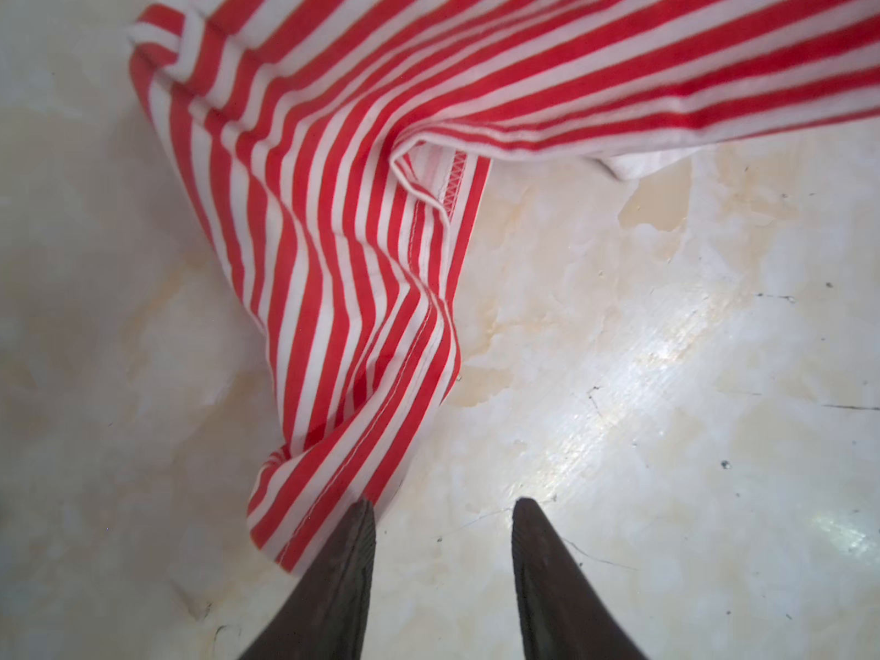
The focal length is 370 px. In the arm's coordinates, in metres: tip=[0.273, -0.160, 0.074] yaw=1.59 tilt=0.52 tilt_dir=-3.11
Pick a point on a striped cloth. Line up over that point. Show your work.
Striped cloth: pixel (322, 221)
Going straight down, the gripper lands at: (434, 453)
Error right in the picture ~ -0.037 m
Error up in the picture ~ 0.084 m
Picture right, in the arm's axes = (cos(yaw), sin(yaw)) = (cos(1.59), sin(1.59)) = (-0.019, 1.000)
Picture up, in the arm's axes = (-sin(yaw), cos(yaw)) = (-1.000, -0.019)
Move = error right * picture right + error up * picture up = -0.037 * (-0.019, 1.000) + 0.084 * (-1.000, -0.019) = (-0.083, -0.039) m
New position = tip + move = (0.273, -0.160) + (-0.083, -0.039) = (0.190, -0.199) m
Distance to move = sqrt((-0.083)**2 + (-0.039)**2) = 0.092 m
Lined up before moving (within 0.02 m)? 0.092 >= 0.02, so no
